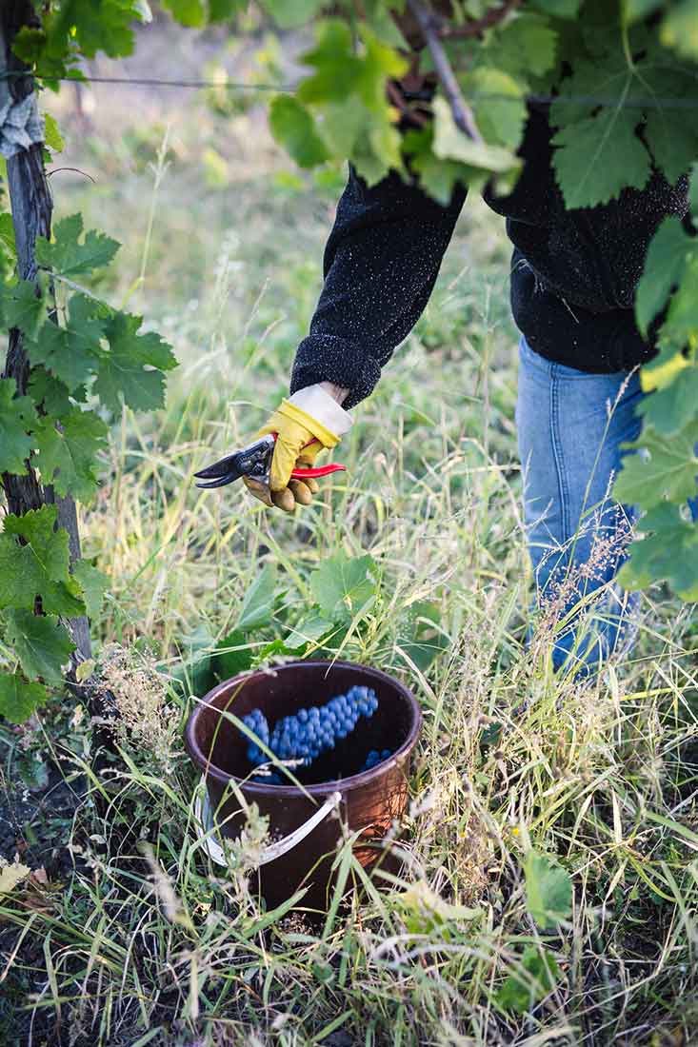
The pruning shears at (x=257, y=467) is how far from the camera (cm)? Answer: 190.9 cm
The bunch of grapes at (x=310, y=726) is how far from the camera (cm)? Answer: 187.0 cm
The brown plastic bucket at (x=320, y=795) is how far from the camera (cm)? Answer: 170.0 cm
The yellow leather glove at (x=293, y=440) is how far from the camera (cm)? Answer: 187.6 cm
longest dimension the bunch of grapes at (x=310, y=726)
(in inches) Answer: 7.1 in
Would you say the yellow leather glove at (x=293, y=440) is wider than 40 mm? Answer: yes
